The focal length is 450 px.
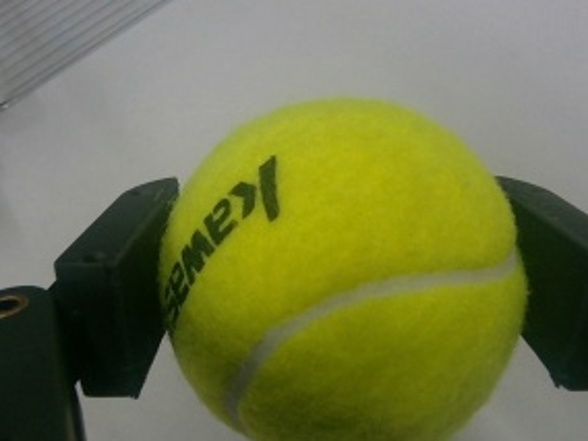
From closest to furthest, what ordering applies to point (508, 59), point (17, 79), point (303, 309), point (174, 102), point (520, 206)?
1. point (303, 309)
2. point (520, 206)
3. point (508, 59)
4. point (174, 102)
5. point (17, 79)

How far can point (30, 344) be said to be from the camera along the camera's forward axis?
0.063m

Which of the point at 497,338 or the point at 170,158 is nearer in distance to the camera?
the point at 497,338

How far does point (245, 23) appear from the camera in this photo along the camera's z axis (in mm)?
261

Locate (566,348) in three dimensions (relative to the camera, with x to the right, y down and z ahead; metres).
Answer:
(0.047, 0.022, 0.076)

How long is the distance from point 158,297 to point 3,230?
0.194 metres

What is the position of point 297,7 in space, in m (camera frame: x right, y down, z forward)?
(0.002, -0.124, 0.259)

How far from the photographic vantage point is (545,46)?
21.6cm

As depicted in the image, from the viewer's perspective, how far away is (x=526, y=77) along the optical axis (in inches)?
8.32

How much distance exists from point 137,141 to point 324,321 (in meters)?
0.206

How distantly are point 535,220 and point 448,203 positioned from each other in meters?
0.028

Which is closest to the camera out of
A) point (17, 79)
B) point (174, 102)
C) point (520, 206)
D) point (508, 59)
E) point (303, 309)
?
point (303, 309)

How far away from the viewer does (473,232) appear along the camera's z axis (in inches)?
2.67

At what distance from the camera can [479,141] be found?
203 mm

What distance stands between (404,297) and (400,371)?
11 mm

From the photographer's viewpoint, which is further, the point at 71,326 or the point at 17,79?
the point at 17,79

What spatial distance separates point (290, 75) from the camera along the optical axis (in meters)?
0.239

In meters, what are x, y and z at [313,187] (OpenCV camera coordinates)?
(0.003, -0.005, 0.065)

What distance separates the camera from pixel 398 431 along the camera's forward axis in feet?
0.219

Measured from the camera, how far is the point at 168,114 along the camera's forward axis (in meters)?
0.243

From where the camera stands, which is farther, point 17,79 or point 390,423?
point 17,79

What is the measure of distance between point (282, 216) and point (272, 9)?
23.4cm

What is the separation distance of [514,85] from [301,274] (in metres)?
0.195
